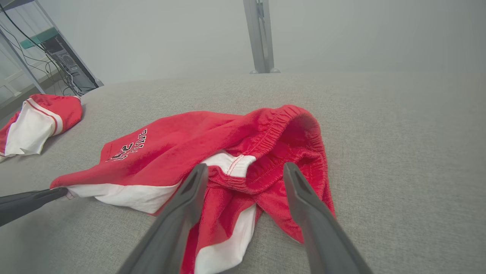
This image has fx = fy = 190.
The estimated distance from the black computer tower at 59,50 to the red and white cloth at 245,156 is 2044 millimeters.
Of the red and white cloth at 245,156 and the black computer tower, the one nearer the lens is the red and white cloth.
